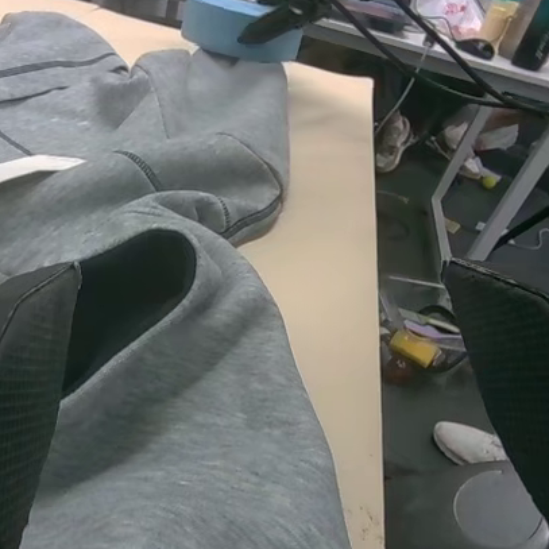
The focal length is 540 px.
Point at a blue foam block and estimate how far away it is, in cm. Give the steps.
Location: (216, 16)
Edges: (234, 56), (247, 2)
Size in the image = √((247 − 234)² + (56 − 2)²) = 56 px
Actual size ≈ 5.3 cm
Depth = focal length × actual size ÷ size in the image = 540 × 5.3 ÷ 56 = 51.1 cm
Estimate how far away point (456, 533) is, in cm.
31.5
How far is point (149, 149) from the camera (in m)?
0.307
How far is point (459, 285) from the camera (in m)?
0.098
